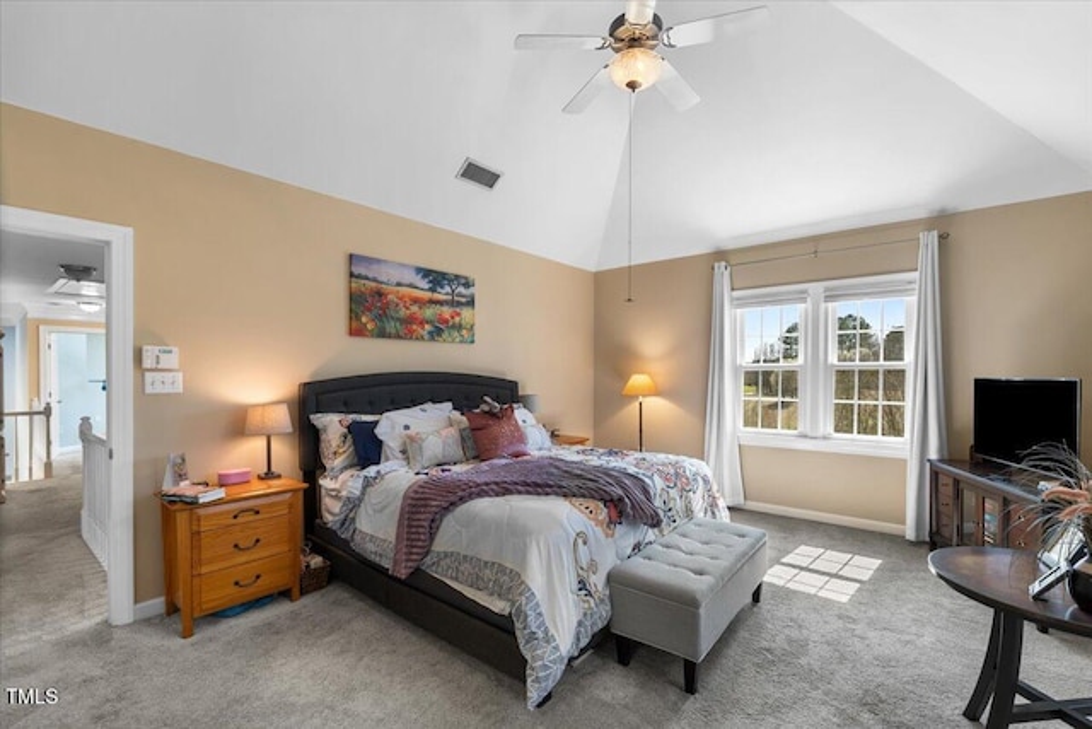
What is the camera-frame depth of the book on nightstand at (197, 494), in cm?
259.6
